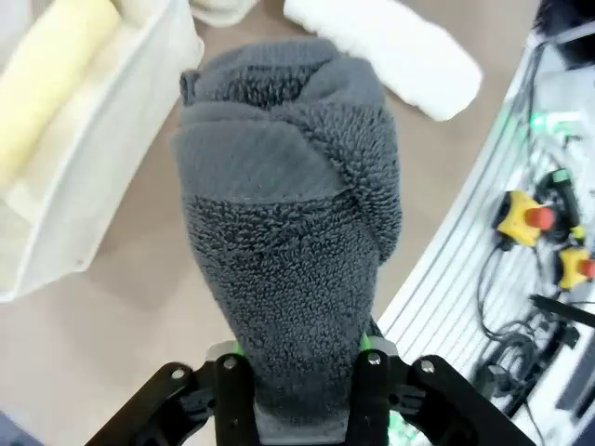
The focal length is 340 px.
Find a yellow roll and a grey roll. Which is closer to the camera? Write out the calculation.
Yellow roll: at (46, 84), depth ≈ 23.5 cm
Grey roll: at (288, 251), depth ≈ 8.7 cm
Comparison: 8.7 < 23.5
Closer to the camera: grey roll
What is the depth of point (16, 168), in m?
0.276
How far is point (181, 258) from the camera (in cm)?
32.9
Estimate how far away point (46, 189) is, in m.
0.289
